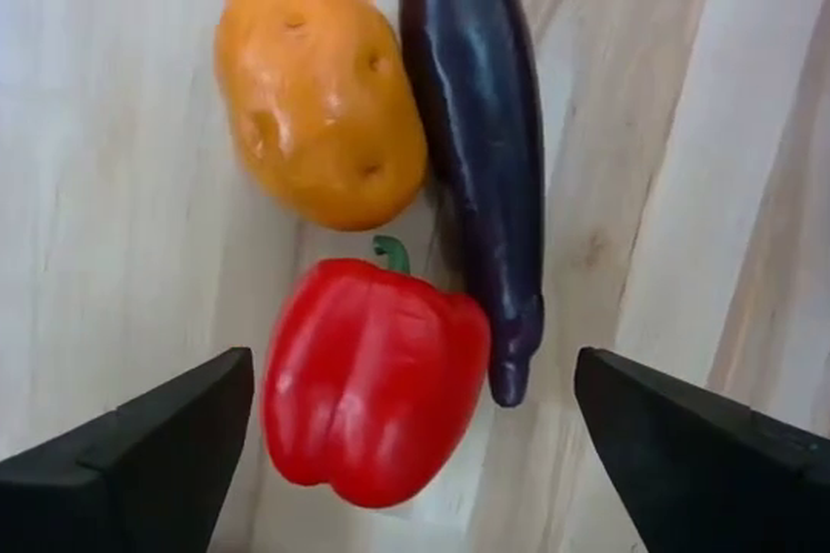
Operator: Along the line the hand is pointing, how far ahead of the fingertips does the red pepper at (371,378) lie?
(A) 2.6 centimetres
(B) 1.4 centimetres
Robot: (A)
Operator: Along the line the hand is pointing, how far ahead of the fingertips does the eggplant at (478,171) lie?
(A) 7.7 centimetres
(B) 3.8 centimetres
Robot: (A)
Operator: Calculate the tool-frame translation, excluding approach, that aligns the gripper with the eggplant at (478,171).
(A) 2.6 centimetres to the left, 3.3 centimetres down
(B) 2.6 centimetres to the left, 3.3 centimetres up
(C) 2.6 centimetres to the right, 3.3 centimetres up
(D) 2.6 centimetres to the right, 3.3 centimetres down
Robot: (C)
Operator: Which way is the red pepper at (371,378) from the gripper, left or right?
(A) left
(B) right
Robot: (A)
